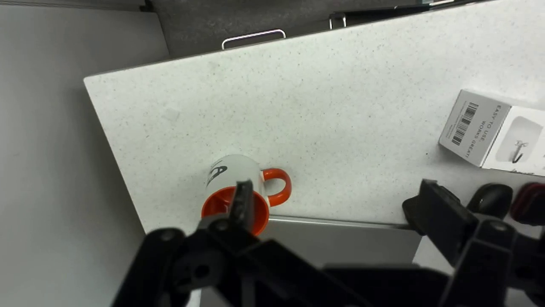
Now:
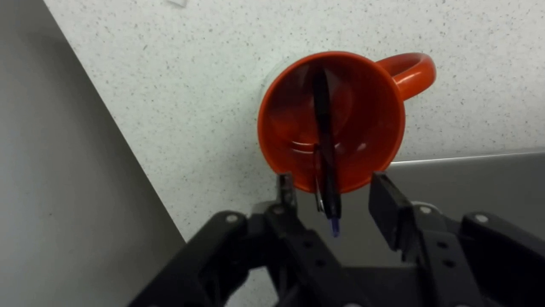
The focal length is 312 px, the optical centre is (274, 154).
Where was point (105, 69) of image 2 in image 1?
[120, 143]
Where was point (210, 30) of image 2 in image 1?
[187, 134]
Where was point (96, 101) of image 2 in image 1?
[97, 134]
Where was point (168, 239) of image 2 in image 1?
[133, 232]
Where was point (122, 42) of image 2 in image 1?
[134, 131]
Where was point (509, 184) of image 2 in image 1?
[333, 238]
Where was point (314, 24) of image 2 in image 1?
[246, 142]
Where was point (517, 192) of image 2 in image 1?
[337, 243]
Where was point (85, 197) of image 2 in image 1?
[89, 206]
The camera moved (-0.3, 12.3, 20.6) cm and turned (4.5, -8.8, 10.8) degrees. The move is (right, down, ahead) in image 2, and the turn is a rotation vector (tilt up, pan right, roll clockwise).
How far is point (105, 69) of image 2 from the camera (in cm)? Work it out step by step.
Same point in image 1: (120, 143)
Lens distortion: small
With the camera's turn undone = (120, 143) rotated by (-4.5, 8.8, -10.8) degrees = (178, 190)
Disparity in y = 190 - 69 = 121 px
Pixels from centre = 190 - 154 = 36 px
Depth = (focal length * move down - pixels from centre * move ahead) / disparity = (312 * 12.3 - 36 * 20.6) / 121 = (3837.6 - 741.6) / 121 = 3096 / 121 = 25.6 cm
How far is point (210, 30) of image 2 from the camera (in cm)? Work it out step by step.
Same point in image 1: (187, 134)
Lens distortion: small
With the camera's turn undone = (187, 134) rotated by (-4.5, 8.8, -10.8) degrees = (237, 170)
Disparity in y = 170 - 30 = 140 px
Pixels from centre = 170 - 154 = 16 px
Depth = (focal length * move down - pixels from centre * move ahead) / disparity = (312 * 12.3 - 16 * 20.6) / 140 = (3837.6 - 329.6) / 140 = 3508 / 140 = 25.1 cm
